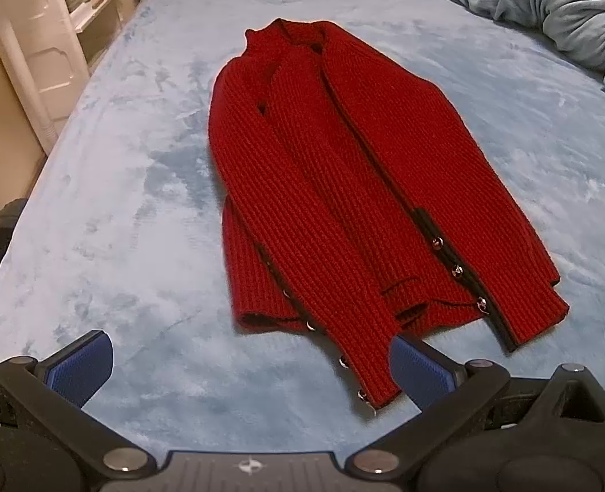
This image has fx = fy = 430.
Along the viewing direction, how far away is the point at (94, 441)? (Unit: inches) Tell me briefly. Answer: It's 2.4 in away.
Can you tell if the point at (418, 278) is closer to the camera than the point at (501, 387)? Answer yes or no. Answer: no
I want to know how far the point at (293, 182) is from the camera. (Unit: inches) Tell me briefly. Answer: 15.3 in.
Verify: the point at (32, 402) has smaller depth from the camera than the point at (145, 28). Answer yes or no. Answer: yes
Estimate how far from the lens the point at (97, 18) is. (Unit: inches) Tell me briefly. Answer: Roughly 43.6 in from the viewpoint.
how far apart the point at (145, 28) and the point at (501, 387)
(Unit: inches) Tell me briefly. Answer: The distance is about 41.0 in.
